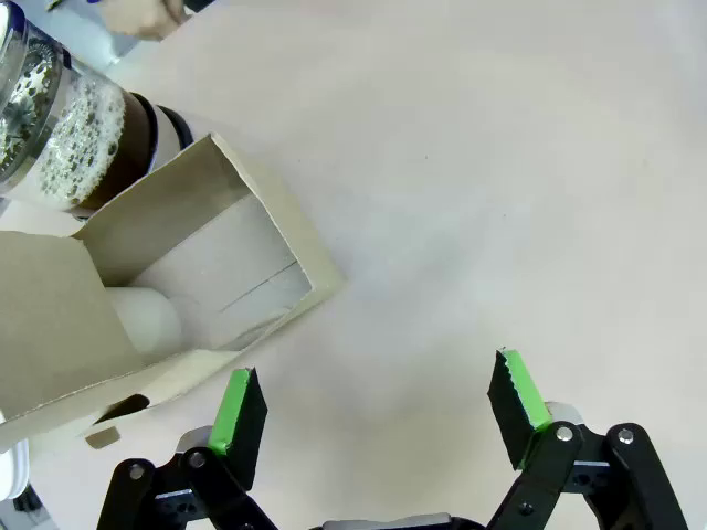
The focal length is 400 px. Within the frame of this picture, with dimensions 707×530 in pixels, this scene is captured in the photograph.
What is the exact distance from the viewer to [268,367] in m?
0.242

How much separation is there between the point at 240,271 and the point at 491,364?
6.49 inches

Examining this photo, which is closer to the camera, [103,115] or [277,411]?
[103,115]

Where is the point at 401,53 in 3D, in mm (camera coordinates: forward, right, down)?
(243, 32, -147)

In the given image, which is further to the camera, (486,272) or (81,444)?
(81,444)

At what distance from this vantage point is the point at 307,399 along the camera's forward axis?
0.779ft

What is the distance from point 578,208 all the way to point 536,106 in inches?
2.83

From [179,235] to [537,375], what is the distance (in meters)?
0.241

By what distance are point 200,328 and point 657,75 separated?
0.384 meters

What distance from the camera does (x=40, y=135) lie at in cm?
13.6

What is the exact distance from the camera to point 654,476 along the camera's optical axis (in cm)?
6.4

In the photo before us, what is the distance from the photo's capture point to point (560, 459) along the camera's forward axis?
0.076 m

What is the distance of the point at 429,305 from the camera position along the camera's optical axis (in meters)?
0.231

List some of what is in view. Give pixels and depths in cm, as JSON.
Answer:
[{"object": "drink", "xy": [116, 133], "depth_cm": 18.1}, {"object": "carrier", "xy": [203, 247], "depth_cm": 25.3}]

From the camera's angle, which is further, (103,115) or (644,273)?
(644,273)

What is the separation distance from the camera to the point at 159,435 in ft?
0.820

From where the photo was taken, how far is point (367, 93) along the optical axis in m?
0.245

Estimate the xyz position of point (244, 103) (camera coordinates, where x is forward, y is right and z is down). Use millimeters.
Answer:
(256, -76, -117)
